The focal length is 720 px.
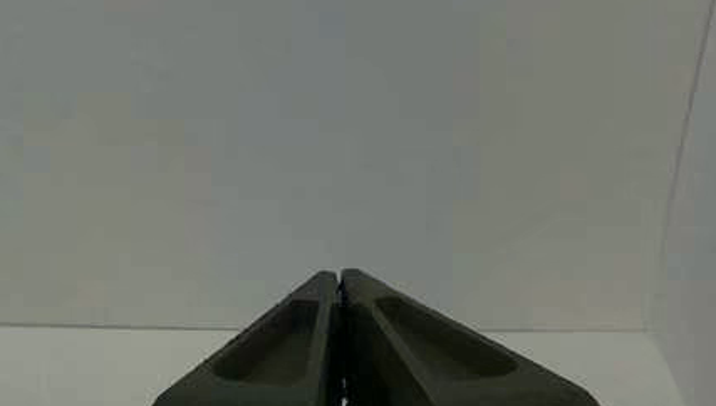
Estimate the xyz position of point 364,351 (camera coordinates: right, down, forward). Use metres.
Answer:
(0.001, 0.024, 0.116)

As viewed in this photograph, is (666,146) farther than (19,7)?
Yes

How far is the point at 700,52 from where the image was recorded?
1.835 ft

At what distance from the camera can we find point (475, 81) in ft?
1.837

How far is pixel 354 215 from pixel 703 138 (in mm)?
278

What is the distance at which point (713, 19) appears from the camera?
0.549 m

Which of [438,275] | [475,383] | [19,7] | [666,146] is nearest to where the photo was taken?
[475,383]

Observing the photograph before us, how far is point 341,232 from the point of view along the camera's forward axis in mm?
619

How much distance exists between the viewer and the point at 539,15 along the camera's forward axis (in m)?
0.538

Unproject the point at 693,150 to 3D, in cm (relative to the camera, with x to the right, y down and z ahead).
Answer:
(26.2, -4.2, 58.4)

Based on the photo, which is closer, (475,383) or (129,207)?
(475,383)

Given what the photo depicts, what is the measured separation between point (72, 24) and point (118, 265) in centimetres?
22.3

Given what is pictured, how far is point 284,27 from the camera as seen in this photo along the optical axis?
1.752 ft

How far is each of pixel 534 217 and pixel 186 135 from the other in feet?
0.977

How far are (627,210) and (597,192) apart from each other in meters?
0.033

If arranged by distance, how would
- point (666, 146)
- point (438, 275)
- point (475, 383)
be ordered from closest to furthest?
point (475, 383), point (666, 146), point (438, 275)

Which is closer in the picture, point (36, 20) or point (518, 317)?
point (36, 20)

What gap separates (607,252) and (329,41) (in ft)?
0.990

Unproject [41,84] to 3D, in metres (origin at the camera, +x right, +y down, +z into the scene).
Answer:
(-0.257, -0.096, 0.552)

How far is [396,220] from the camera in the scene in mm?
614

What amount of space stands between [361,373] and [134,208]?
523mm

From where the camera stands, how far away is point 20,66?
545 mm

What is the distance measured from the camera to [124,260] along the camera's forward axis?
2.074 feet
